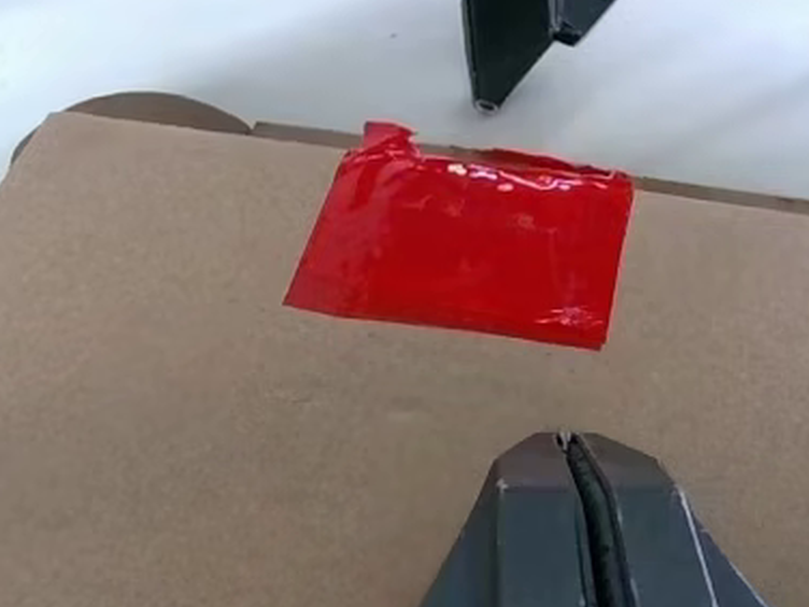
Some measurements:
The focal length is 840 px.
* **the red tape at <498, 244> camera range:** 13 centimetres
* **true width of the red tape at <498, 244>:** 5 centimetres
